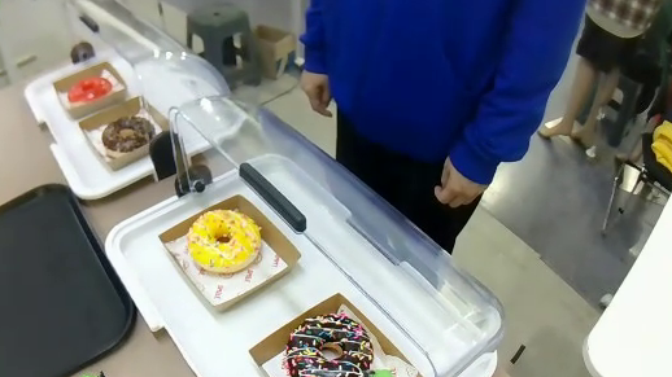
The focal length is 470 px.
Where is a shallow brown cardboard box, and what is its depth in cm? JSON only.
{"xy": [235, 202], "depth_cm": 65.0}
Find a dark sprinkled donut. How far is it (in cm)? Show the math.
Position in the image: (334, 332)
Edge pixels: (286, 353), (372, 353)
Apparent size = 372 - 286 = 86 px
Physical size ~ 9.2 cm
Distance = focal length * physical size / apparent size = 470 * 9.2 / 86 = 50.3 cm
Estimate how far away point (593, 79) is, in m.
1.82
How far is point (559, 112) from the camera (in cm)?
232.0
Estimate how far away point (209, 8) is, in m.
2.56
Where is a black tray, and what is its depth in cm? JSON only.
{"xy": [34, 302], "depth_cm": 57.7}
